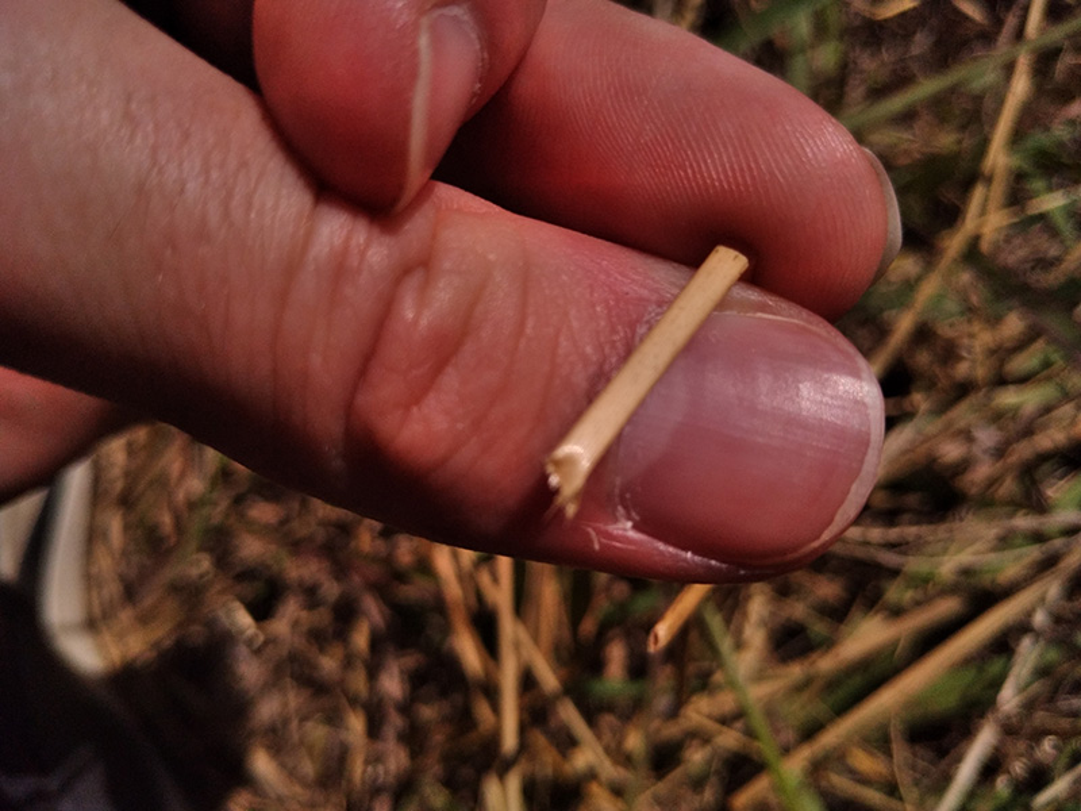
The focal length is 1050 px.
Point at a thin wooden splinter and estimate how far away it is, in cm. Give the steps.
Position in the image: (639, 377)
Edges: (556, 504), (734, 250)
Span in the image = sqrt((734 - 556)^2 + (504 - 250)^2) = 310 px
Actual span ≈ 1.7 cm
Depth = focal length * actual span / span in the image = 1050 * 1.7 / 310 = 5.8 cm
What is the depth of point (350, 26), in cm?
5.6
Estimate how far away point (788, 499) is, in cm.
6.8
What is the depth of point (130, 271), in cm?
5.8
